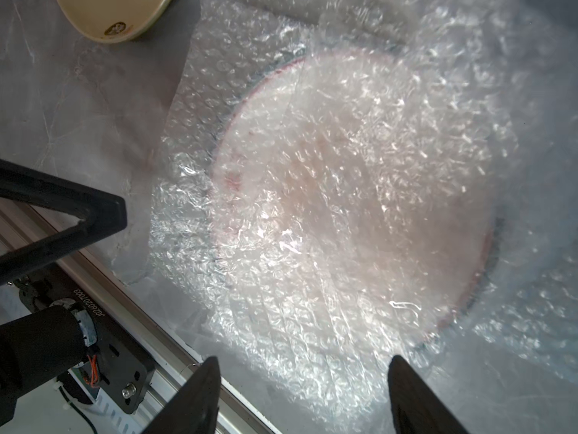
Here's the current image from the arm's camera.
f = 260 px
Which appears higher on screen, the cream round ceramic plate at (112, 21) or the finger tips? the cream round ceramic plate at (112, 21)
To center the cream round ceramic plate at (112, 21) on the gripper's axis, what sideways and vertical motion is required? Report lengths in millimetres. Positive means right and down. (-165, -135)
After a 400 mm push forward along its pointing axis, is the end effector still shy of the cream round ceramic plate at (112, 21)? no
